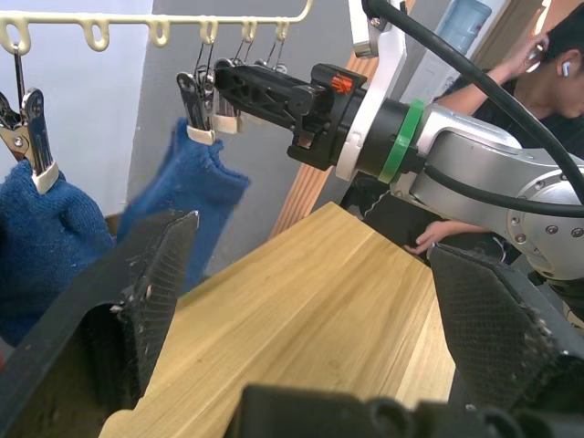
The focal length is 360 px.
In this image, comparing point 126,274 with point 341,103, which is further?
point 341,103

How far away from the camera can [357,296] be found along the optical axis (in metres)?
0.488

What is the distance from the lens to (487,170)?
0.630 feet

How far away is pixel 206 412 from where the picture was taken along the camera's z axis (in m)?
0.307

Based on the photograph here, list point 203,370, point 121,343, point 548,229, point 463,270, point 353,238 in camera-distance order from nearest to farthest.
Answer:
point 121,343
point 463,270
point 548,229
point 203,370
point 353,238

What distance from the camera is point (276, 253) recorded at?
0.521 meters

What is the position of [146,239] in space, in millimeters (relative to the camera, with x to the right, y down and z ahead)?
(-30, 4, 77)

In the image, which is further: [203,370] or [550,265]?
[203,370]

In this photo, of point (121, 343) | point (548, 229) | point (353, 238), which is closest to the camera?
point (121, 343)

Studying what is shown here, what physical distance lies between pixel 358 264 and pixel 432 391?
21.1cm

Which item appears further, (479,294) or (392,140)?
(392,140)

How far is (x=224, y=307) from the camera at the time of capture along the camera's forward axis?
411 millimetres

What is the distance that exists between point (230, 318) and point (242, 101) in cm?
26.1

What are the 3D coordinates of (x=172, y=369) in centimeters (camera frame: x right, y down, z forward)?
(-10.5, 13.7, 33.2)

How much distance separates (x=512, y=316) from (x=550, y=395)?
0.048 ft

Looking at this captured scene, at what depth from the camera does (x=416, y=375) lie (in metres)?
0.396

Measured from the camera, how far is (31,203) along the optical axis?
0.557 feet

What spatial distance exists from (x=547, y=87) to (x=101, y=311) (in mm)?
1064

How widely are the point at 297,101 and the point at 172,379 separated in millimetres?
266

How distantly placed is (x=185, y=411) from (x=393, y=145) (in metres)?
0.268

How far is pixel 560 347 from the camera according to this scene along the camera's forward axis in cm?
6.0

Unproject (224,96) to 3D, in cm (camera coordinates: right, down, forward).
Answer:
(-3.6, -7.2, 21.1)

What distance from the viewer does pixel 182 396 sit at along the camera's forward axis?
0.313m
